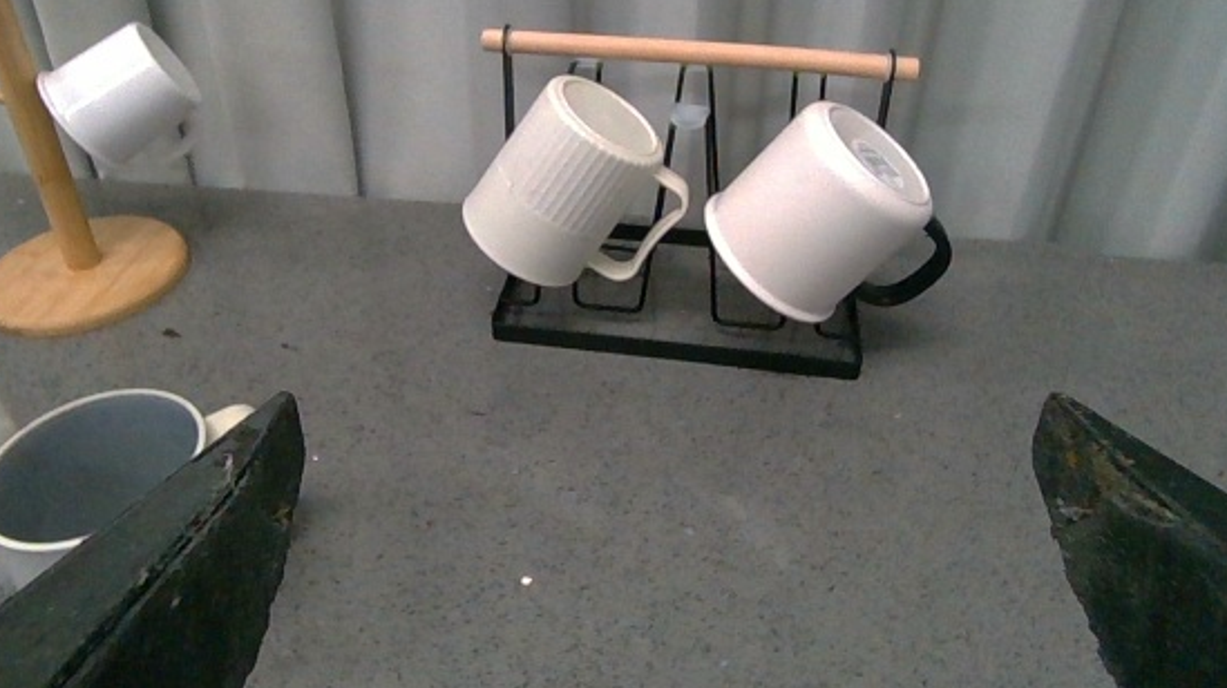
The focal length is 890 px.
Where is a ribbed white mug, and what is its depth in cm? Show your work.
Location: (566, 190)
Edges: (523, 278), (640, 115)
Size in pixels = √((640 - 523)² + (278 - 115)²) = 201 px
True size ≈ 11.5 cm
Depth = focal length × true size / size in pixels = 890 × 11.5 / 201 = 50.9 cm
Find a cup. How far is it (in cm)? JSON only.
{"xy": [88, 470], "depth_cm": 37.6}
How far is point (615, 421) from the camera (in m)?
0.499
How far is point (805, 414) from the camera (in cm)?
50.2
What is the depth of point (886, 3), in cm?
59.7
